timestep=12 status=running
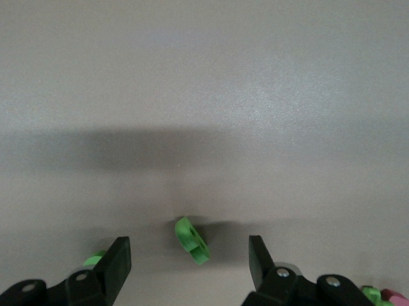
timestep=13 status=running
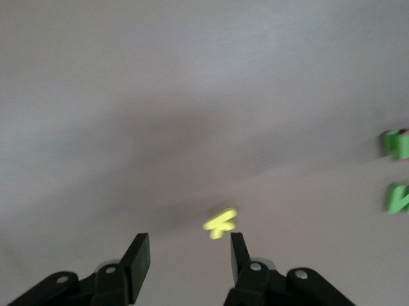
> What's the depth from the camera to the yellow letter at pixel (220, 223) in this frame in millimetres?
259 mm
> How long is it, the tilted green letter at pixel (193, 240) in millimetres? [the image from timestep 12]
33 mm
